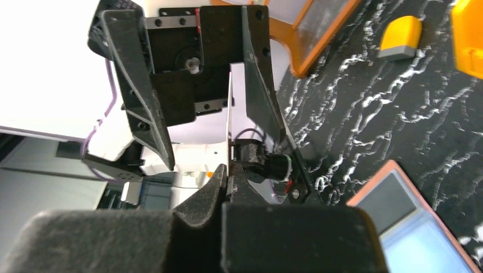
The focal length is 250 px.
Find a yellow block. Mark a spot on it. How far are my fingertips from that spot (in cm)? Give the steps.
Where the fingertips would meet: pixel (228, 168), depth ≈ 14.9 cm
Yellow block: pixel (401, 36), depth ≈ 31.9 cm
Forward = object depth - fingertip depth = 31.9 - 14.9 = 17.0 cm
Right of the fingertips ≈ 21.7 cm
Down from the fingertips ≈ -15.2 cm
Straight-line distance = √(forward² + right² + down²) = √(17.0² + 21.7² + (-15.2)²) = 31.5 cm
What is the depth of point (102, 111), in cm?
75.6
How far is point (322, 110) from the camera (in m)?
0.51
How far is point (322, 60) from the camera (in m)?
0.54
